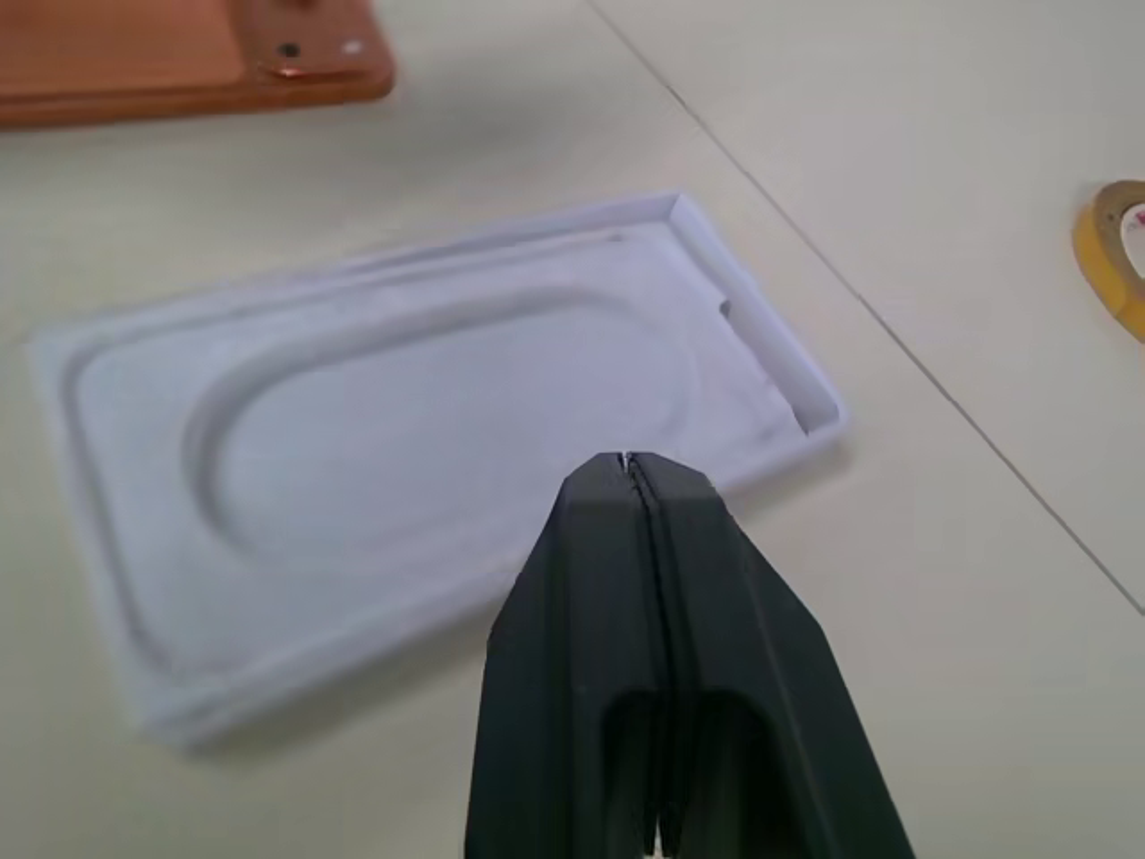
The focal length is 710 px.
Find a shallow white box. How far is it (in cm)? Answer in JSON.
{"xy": [315, 464], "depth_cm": 16.7}
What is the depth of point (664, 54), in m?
0.300
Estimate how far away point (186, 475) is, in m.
0.158
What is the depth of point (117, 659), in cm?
13.5
